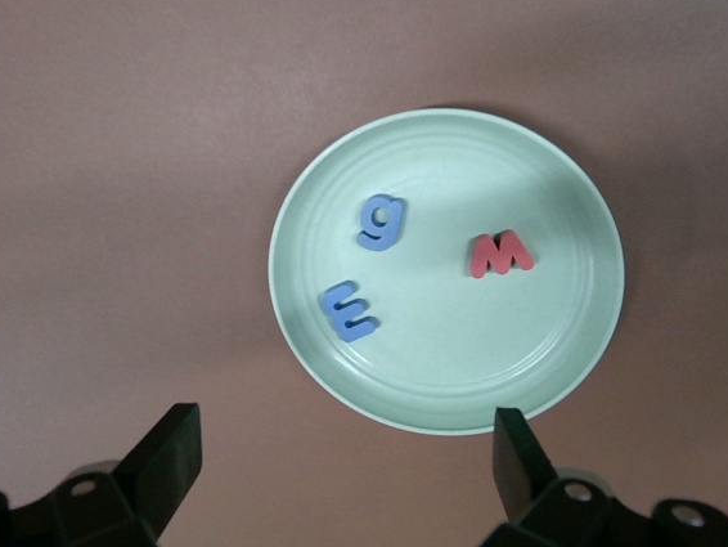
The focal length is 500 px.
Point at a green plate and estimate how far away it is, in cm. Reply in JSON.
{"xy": [462, 346], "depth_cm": 31.7}
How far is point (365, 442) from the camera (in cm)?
36.0
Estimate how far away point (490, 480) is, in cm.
35.5
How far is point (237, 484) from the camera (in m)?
0.391
